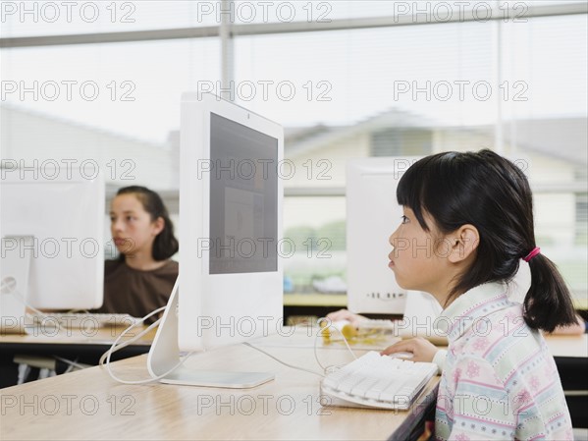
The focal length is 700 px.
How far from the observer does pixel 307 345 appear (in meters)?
1.91

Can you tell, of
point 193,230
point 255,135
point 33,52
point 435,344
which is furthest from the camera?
point 33,52

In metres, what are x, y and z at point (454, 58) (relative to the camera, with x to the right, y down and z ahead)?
(0.88, -0.89, 3.86)

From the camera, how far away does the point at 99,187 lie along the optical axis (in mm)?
2080

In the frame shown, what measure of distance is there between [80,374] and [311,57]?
2.96m

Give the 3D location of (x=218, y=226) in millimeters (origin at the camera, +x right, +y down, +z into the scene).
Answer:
(-131, 10, 1219)

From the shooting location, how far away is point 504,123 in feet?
12.4

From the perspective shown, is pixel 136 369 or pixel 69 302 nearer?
pixel 136 369

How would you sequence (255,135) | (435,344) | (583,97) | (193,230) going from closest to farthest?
(193,230) → (255,135) → (435,344) → (583,97)

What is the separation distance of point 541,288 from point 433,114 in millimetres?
2848

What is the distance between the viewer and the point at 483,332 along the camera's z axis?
3.38 feet

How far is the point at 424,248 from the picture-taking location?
3.91ft

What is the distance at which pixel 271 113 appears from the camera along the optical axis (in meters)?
4.01

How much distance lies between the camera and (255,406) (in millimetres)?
1118

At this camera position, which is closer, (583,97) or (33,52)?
(583,97)

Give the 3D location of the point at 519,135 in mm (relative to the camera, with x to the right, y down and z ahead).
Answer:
(1209, -457, 3753)

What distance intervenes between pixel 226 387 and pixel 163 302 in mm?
1890

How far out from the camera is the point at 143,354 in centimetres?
181

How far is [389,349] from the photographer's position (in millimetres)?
1526

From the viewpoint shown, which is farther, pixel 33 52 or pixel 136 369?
pixel 33 52

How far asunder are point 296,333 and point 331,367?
2.45 feet

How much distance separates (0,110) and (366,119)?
225 cm

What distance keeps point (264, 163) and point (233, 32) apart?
2.89 m
